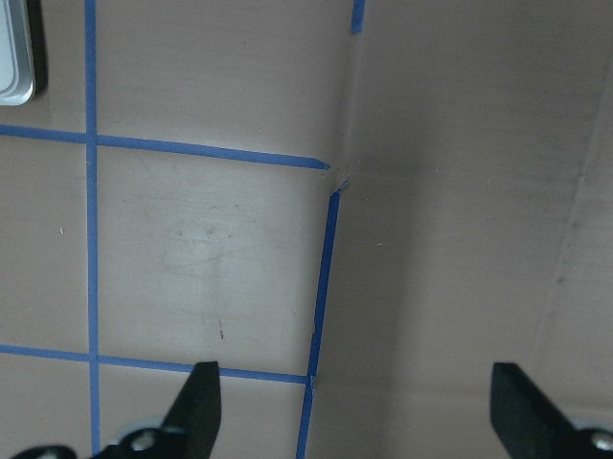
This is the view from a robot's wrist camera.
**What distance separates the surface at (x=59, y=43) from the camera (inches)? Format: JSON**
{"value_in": 15.9}

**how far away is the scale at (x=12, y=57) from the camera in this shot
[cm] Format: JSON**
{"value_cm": 37.8}

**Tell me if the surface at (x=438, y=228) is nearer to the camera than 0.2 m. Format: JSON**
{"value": false}

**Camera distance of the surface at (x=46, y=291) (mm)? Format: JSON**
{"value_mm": 459}

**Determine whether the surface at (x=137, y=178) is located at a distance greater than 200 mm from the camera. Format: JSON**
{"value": true}

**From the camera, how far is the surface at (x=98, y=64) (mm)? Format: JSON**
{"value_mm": 407}

